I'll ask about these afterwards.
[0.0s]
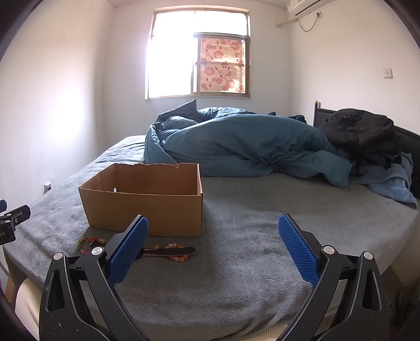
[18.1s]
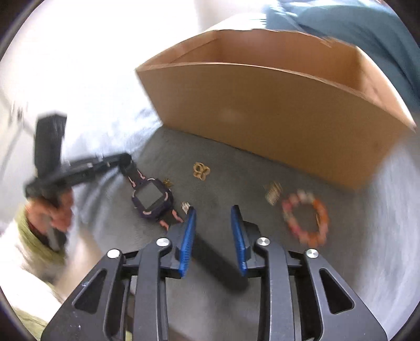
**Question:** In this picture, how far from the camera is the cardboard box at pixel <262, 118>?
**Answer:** 0.123 meters

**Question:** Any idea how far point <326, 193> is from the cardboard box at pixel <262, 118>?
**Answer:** 0.096 meters

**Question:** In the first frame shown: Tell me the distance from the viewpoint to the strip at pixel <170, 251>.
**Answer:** 0.302 meters

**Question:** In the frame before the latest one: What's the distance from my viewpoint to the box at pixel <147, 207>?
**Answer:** 0.320 meters

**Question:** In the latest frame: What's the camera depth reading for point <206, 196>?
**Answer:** 0.157 meters

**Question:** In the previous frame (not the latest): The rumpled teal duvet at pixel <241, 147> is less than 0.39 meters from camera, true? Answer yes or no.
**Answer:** no

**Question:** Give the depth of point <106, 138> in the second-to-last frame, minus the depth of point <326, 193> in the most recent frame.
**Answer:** 1.895 meters

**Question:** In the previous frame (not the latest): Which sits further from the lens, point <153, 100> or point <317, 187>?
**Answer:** point <153, 100>

